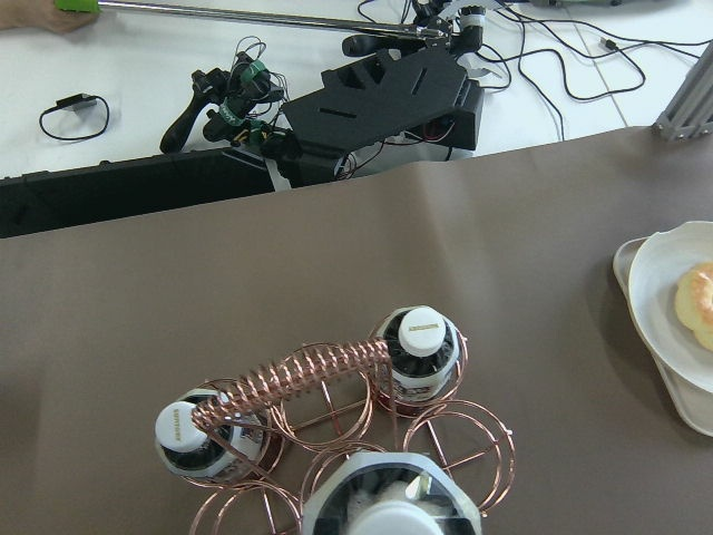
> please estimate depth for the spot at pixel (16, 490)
Around 52.2 cm
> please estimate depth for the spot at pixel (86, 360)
Around 57.9 cm
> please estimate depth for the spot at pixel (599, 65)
Around 86.2 cm
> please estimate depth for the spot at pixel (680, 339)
Around 53.7 cm
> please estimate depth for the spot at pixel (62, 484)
Around 52.2 cm
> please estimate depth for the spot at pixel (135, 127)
Around 86.3 cm
